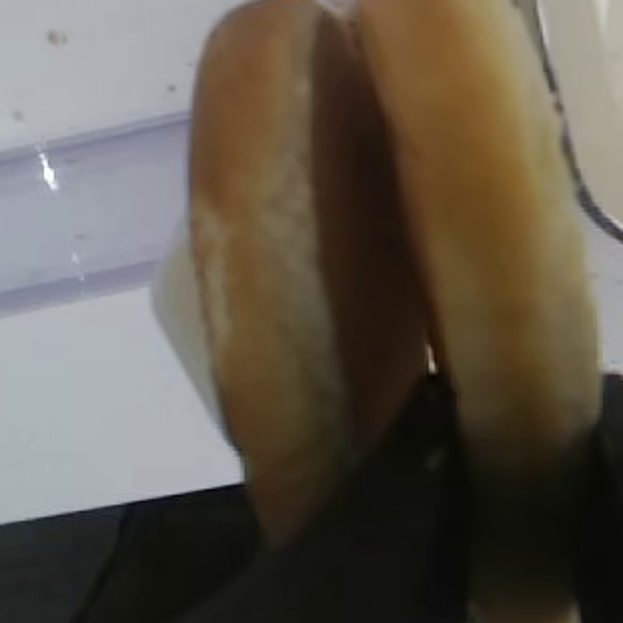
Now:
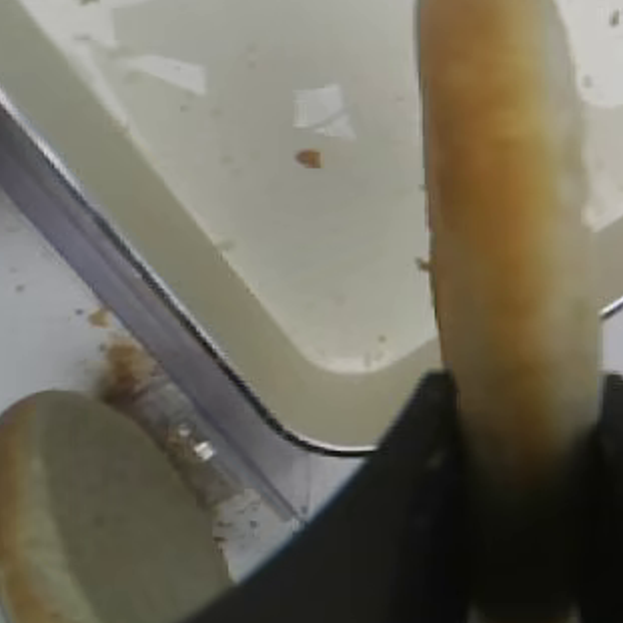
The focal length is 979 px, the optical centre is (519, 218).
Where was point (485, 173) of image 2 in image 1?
moved
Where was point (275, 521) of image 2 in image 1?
hidden
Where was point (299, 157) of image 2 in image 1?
out of view
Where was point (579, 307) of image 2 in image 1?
moved
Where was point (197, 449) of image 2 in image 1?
hidden
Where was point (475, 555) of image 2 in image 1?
on the gripper
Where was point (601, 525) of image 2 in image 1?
on the gripper
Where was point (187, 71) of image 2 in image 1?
out of view
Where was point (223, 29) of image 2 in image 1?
out of view
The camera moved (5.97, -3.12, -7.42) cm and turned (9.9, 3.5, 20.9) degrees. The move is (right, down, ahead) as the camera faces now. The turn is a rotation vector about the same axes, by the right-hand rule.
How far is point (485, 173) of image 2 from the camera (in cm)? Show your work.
Match in image 1: it moved, so can't triangulate
Depth by eye ≈ 9.8 cm
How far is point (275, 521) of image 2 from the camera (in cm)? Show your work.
Match in image 1: hidden, so can't triangulate
Depth by eye ≈ 28.1 cm
